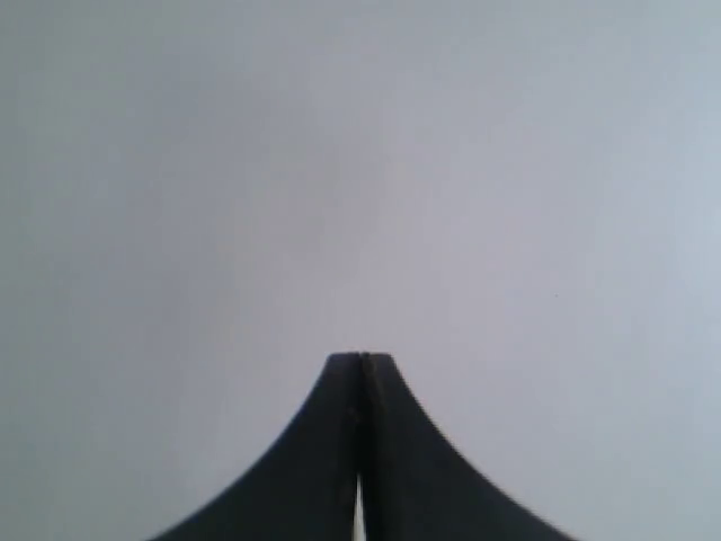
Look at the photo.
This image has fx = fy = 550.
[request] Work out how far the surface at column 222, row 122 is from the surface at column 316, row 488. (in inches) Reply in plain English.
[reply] ~13.2 in
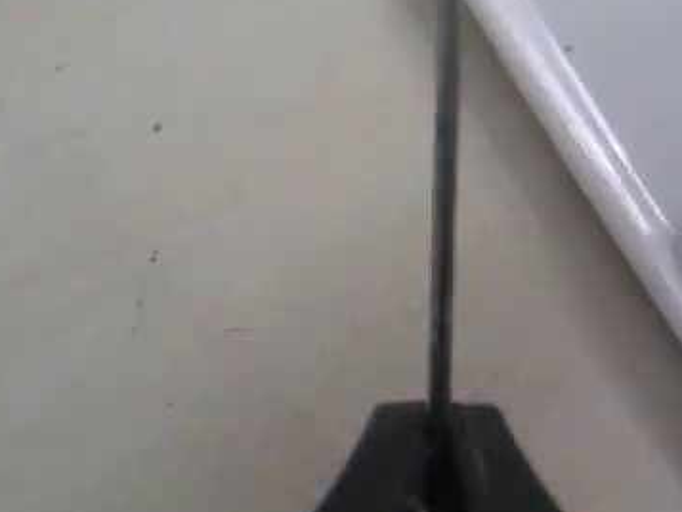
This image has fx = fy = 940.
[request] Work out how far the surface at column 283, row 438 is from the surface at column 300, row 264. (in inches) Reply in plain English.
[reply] ~1.8 in
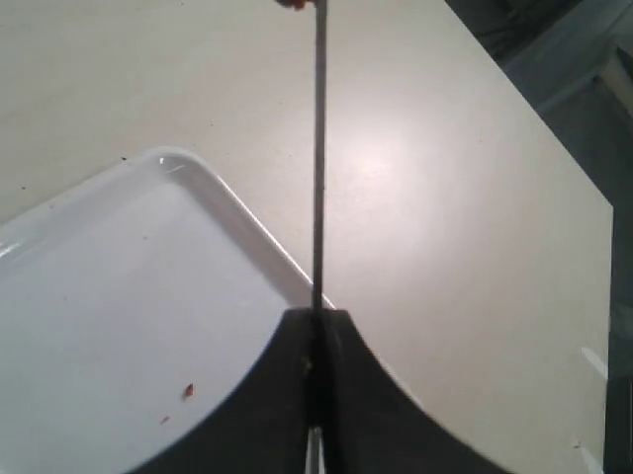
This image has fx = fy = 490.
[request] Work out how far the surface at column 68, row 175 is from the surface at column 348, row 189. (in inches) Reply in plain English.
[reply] ~8.1 in
